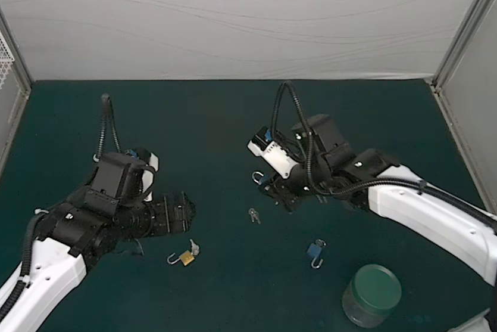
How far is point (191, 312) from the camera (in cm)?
85.9
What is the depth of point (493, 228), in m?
0.49
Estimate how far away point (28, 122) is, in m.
1.16
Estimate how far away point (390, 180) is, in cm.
58.5
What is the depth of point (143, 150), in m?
0.73
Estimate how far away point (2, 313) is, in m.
0.45
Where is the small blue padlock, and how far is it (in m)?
(315, 249), 0.923 m
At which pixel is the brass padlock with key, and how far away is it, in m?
(187, 258), 0.901 m
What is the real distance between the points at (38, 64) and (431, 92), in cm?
111.3
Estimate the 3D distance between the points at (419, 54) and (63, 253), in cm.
108.3
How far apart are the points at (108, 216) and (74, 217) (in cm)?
5.5
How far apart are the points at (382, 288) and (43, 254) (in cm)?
57.4
